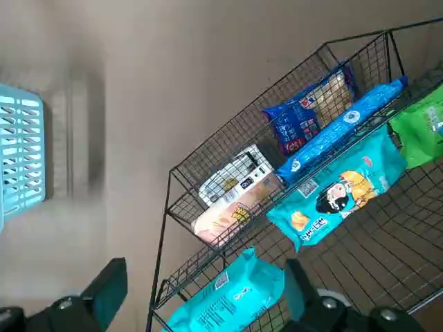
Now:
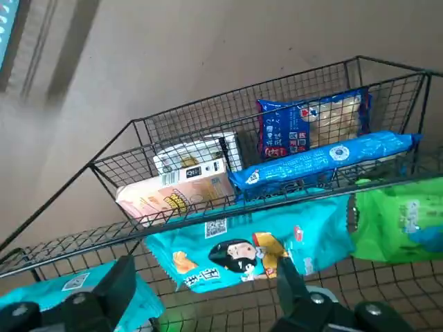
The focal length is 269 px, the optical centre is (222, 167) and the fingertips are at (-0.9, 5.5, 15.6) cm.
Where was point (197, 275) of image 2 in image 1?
[310, 228]
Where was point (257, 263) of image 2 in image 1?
[348, 198]
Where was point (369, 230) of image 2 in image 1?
[410, 144]
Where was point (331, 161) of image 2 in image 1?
[349, 125]
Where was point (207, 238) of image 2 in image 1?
[307, 197]
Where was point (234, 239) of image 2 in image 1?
[328, 185]
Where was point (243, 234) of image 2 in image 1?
[332, 180]
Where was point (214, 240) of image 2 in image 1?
[312, 195]
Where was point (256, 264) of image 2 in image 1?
[348, 200]
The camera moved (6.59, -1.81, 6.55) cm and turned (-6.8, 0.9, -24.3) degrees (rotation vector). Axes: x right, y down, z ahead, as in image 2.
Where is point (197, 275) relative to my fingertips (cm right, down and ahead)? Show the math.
Same point in image 1: (310, 228)
Lens distortion: small
Without the rotation = (310, 228) rotated by (6.8, -0.9, 24.3) degrees = (278, 225)
Disparity in x = 278 - 197 = 81 px
Pixels from centre = 278 - 222 = 56 px
Depth = (focal length · move right - pixels from centre · move ahead) / disparity = (269 · 6.59 - 56 · 6.55) / 81 = (1772.71 - 366.8) / 81 = 1405.91 / 81 = 17.4 cm
Right of the camera = (x - centre x) · depth / focal length = (197 - 222) · 17.4 / 269 = -1.6 cm
Down from the camera = (y - centre y) · depth / focal length = (275 - 167) · 17.4 / 269 = 7.0 cm
Offset = (right, down, depth) - fingertips = (-1.6, 7.0, 17.4) - (-0.9, 5.5, 15.6) = (-0.7, 1.5, 1.8) cm
Between the fingers? no
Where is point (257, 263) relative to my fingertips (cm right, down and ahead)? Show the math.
Same point in image 1: (348, 198)
Lens distortion: small
Without the rotation = (348, 198) rotated by (6.8, -0.9, 24.3) degrees = (324, 214)
Disparity in x = 324 - 257 = 67 px
Pixels from centre = 324 - 222 = 102 px
Depth = (focal length · move right - pixels from centre · move ahead) / disparity = (269 · 6.59 - 102 · 6.55) / 67 = (1772.71 - 668.1) / 67 = 1104.61 / 67 = 16.5 cm
Right of the camera = (x - centre x) · depth / focal length = (257 - 222) · 16.5 / 269 = 2.1 cm
Down from the camera = (y - centre y) · depth / focal length = (263 - 167) · 16.5 / 269 = 5.9 cm
Offset = (right, down, depth) - fingertips = (2.1, 5.9, 16.5) - (-0.9, 5.5, 15.6) = (3.0, 0.4, 0.9) cm
Between the fingers? maybe
